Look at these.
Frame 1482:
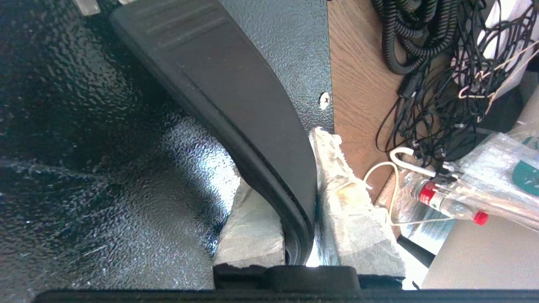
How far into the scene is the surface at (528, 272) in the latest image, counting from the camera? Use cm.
Maybe 59.1 centimeters.

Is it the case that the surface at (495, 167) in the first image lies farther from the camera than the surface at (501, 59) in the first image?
no

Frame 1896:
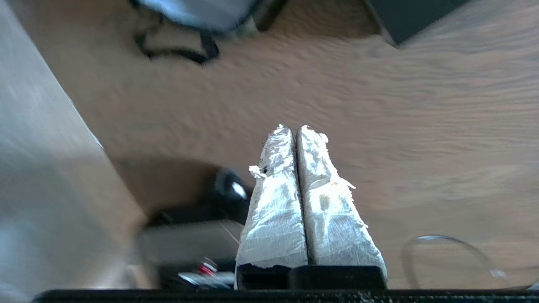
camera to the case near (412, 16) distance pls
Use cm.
38.1 centimeters or so.

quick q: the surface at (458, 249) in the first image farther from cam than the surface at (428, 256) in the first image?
no

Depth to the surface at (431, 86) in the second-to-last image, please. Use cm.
Its depth is about 65.1 centimeters.

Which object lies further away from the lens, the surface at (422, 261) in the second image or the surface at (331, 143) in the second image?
The surface at (422, 261) in the second image, it's more distant.

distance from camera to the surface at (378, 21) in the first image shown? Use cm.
It's about 49.7 centimeters away.

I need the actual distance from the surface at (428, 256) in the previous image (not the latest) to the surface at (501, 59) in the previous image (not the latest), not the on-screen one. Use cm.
Straight line: 56.4 centimeters.

